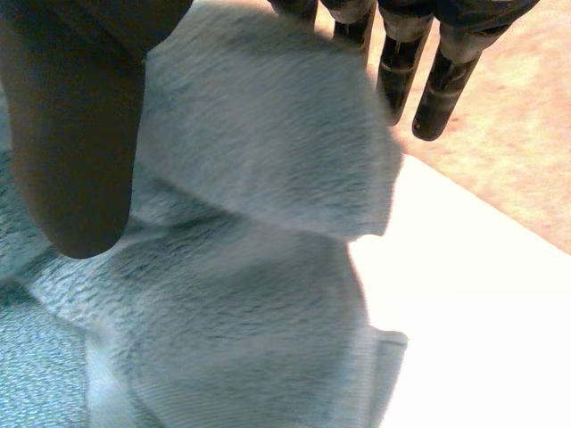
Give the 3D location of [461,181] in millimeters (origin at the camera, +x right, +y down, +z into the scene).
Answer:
(271, -45, 529)

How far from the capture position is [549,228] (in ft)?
1.602

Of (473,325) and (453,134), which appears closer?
(473,325)

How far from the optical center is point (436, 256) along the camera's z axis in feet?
1.344

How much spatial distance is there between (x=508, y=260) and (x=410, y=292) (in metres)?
0.171

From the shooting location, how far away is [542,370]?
1.138ft

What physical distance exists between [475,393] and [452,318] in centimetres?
7.0

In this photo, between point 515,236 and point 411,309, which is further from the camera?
point 515,236

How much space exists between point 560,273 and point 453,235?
154mm

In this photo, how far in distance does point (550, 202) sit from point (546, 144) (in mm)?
81

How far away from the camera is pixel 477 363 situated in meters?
0.334

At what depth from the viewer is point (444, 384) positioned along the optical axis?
0.312 m

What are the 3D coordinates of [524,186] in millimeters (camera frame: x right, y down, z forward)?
(339, -34, 488)

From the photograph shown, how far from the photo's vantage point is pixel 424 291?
371mm

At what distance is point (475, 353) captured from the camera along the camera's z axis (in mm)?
340

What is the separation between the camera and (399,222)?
433 millimetres

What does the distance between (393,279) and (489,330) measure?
11.1 cm

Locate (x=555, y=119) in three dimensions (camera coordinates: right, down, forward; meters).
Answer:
(0.349, -0.118, 0.445)

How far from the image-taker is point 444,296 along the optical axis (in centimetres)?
37.4

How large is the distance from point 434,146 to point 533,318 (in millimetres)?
268

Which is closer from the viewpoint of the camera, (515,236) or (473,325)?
(473,325)
